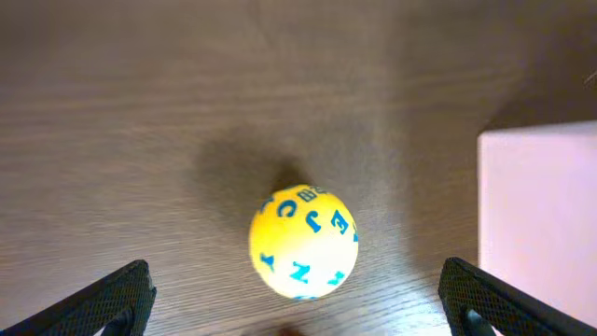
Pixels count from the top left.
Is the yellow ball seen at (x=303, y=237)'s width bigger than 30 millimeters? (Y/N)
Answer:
Y.
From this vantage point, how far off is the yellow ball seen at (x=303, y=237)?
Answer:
Around 15.7 centimeters.
